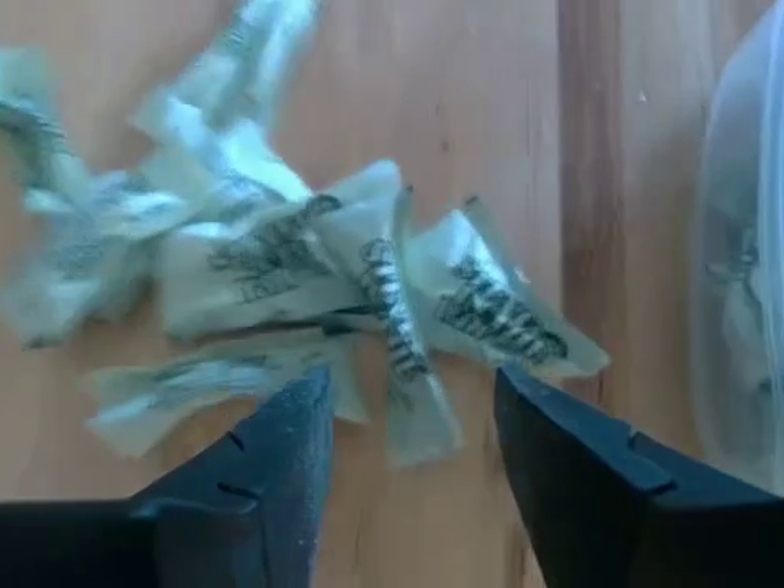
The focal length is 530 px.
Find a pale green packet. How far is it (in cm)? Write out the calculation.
Location: (363, 234)
Opposite edges: (360, 201), (422, 463)
Size in the image = sqrt((422 - 360)^2 + (463 - 201)^2) = 269 px
Physical size ≈ 6.4 cm
Distance = focal length * physical size / size in the image = 530 * 6.4 / 269 = 12.6 cm
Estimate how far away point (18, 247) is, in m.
0.137
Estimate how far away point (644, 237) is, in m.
0.136
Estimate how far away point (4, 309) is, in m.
0.118
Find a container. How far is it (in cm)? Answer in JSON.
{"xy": [776, 433], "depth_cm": 10.5}
